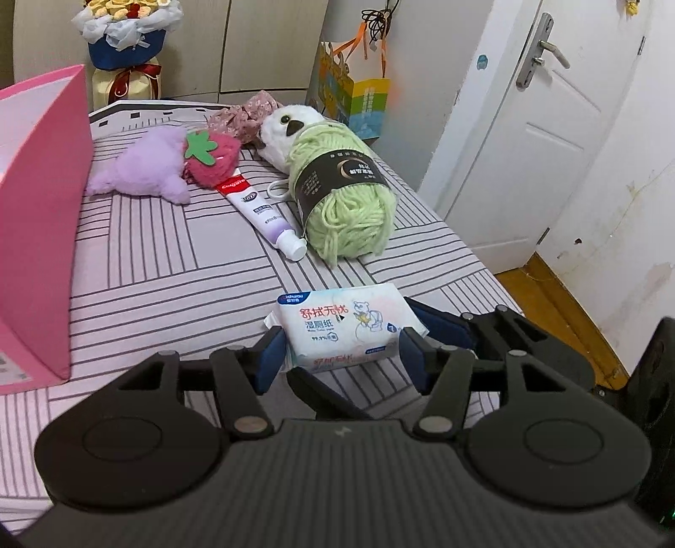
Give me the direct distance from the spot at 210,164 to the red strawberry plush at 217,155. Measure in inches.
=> 0.5
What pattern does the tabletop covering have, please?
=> Dark lines in different directions on white
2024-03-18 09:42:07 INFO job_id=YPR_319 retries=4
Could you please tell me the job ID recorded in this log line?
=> YPR_319
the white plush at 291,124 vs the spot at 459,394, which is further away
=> white plush at 291,124
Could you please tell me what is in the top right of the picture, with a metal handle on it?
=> A white door
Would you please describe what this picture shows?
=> A black gripper is at a packet of tissues on a table that also holds soft toys, a tube, green yarn and a pink box, with a white door in the background.
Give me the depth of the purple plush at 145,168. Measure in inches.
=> 9.4
